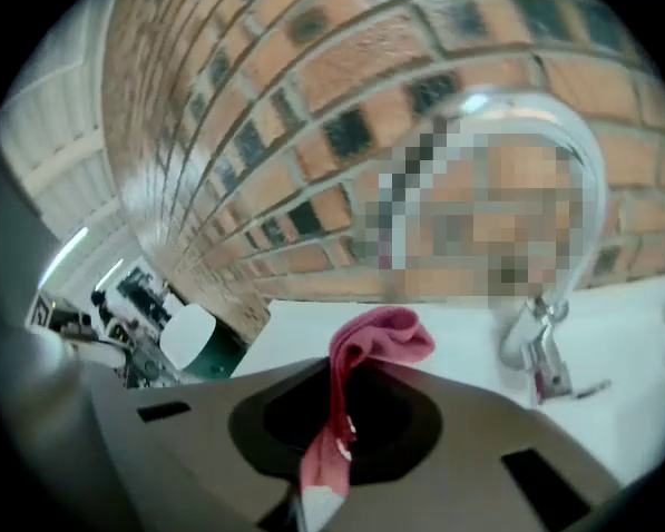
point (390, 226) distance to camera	18 cm
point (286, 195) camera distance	21 cm
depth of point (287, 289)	38 cm
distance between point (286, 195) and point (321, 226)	6 cm
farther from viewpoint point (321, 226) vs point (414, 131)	point (321, 226)
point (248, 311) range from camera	68 cm
